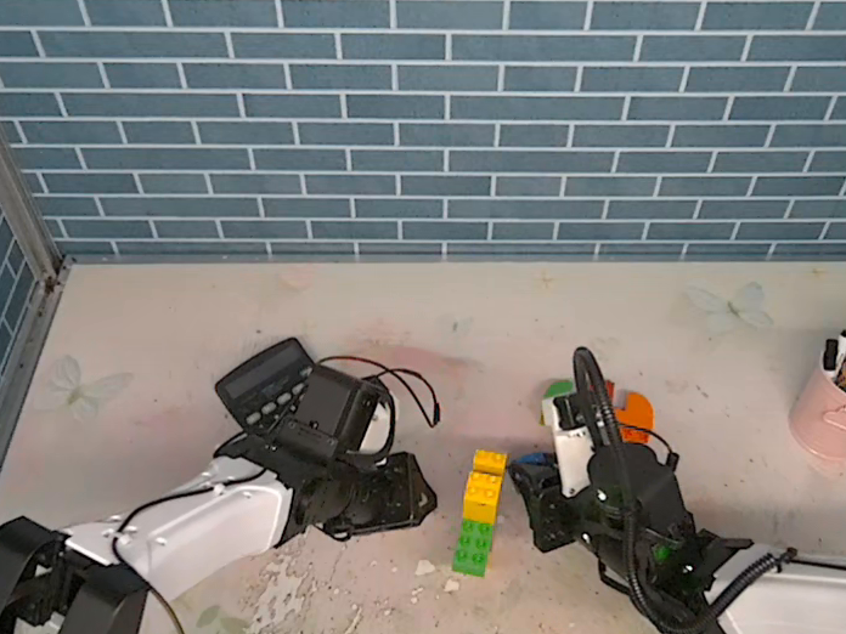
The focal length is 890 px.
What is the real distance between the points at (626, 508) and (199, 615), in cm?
47.1
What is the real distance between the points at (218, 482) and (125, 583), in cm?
13.5
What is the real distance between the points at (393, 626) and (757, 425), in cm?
49.1
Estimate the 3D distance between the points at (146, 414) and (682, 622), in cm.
68.3
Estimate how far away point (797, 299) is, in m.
1.222
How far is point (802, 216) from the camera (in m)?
1.225
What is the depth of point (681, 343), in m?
1.152
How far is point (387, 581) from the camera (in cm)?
94.3
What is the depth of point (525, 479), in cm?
88.5
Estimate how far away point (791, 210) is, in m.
1.214
